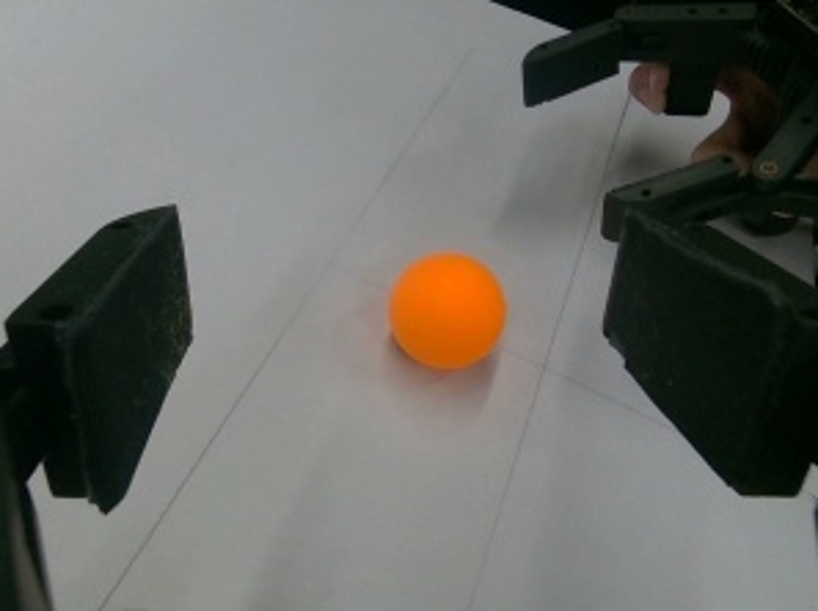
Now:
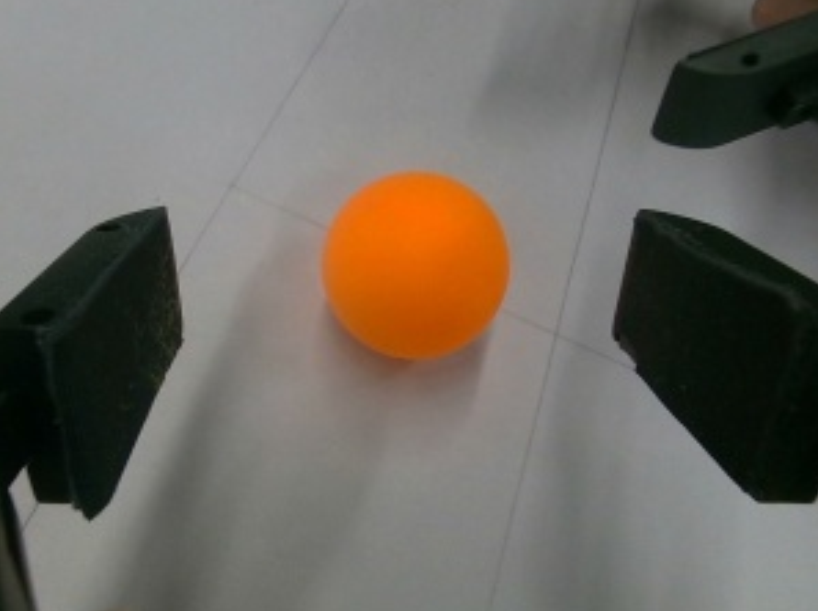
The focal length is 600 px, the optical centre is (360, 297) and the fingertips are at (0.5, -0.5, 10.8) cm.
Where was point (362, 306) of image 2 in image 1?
[413, 332]
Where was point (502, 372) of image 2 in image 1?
[506, 389]
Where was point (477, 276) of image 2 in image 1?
[485, 312]
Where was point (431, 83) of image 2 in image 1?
[462, 203]
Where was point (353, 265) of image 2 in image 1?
[410, 304]
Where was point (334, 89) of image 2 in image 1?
[397, 205]
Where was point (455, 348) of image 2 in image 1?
[472, 360]
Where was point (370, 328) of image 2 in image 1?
[418, 346]
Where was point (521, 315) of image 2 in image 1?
[520, 353]
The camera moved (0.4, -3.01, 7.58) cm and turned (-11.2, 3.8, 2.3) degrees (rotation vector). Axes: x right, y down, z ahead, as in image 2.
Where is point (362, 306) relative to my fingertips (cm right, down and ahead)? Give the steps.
Same point in image 1: (413, 332)
Lens distortion: small
Without the rotation = (413, 332) rotated by (11.2, -3.8, -2.3) degrees = (372, 213)
Parallax in y = 213 - 306 = -93 px
Pixels from centre = 213 - 297 = -84 px
Depth = (focal length · move down - pixels from centre · move ahead) / parallax = (600 · (-3.01) - (-84) · 7.58) / (-93) = (-1806 - (-636.72)) / (-93) = -1169.28 / (-93) = 12.6 cm
Right of the camera = (x - centre x) · depth / focal length = (362 - 360) · 12.6 / 600 = 0.0 cm
Down from the camera = (y - centre y) · depth / focal length = (306 - 297) · 12.6 / 600 = 0.2 cm
From the fingertips = (right, down, depth) - fingertips = (0.0, 0.2, 12.6) - (0.5, -0.5, 10.8) = (-0.5, 0.7, 1.8) cm
Would the fingertips close on that exact spot? no
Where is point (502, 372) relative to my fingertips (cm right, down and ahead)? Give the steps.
Same point in image 1: (506, 389)
Lens distortion: small
Without the rotation = (506, 389) rotated by (11.2, -3.8, -2.3) degrees = (464, 266)
Parallax in y = 266 - 372 = -106 px
Pixels from centre = 266 - 297 = -31 px
Depth = (focal length · move down - pixels from centre · move ahead) / parallax = (600 · (-3.01) - (-31) · 7.58) / (-106) = (-1806 - (-234.98)) / (-106) = -1571.02 / (-106) = 14.8 cm
Right of the camera = (x - centre x) · depth / focal length = (502 - 360) · 14.8 / 600 = 3.5 cm
Down from the camera = (y - centre y) · depth / focal length = (372 - 297) · 14.8 / 600 = 1.9 cm
From the fingertips = (right, down, depth) - fingertips = (3.5, 1.9, 14.8) - (0.5, -0.5, 10.8) = (3.0, 2.4, 4.0) cm
Would the fingertips close on that exact spot? no
